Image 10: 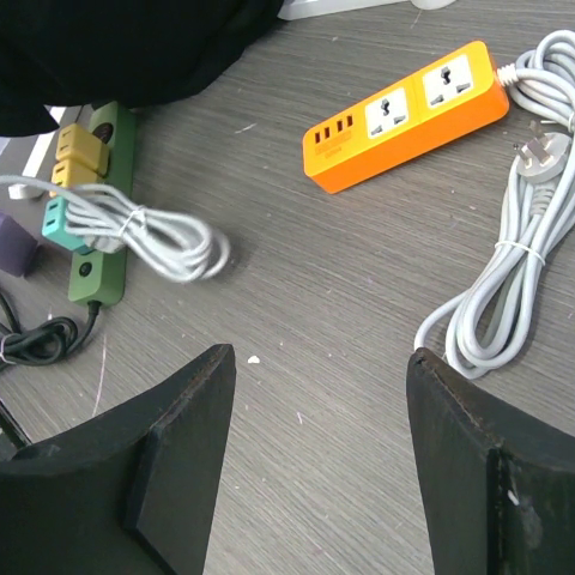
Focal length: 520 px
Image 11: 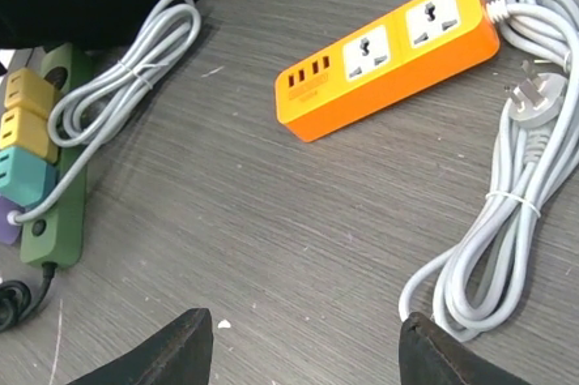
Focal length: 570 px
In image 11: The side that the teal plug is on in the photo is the left.
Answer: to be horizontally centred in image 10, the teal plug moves right.
